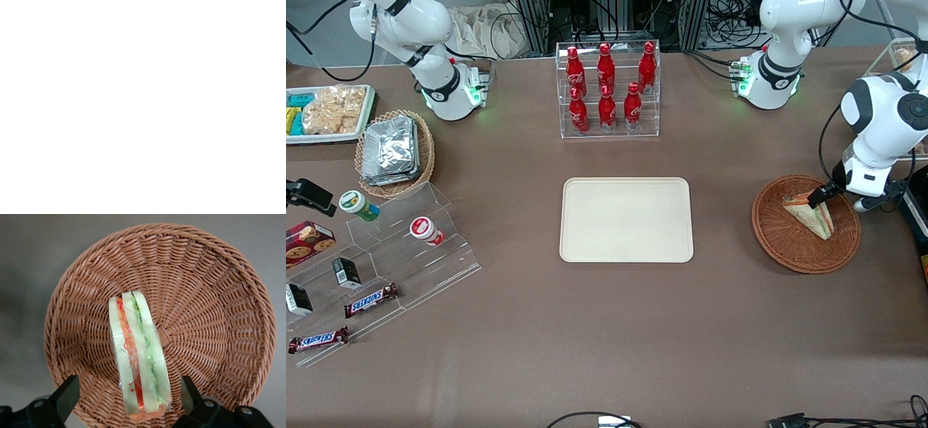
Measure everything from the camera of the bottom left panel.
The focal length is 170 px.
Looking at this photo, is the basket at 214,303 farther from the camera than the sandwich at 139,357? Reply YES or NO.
YES.
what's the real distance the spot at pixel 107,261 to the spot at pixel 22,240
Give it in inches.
5.5 in.
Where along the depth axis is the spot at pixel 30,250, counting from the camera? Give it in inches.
10.0 in.
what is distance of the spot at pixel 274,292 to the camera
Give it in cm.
26.8 cm.
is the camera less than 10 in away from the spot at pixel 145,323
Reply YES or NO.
YES.
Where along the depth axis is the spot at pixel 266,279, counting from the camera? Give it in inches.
10.5 in.
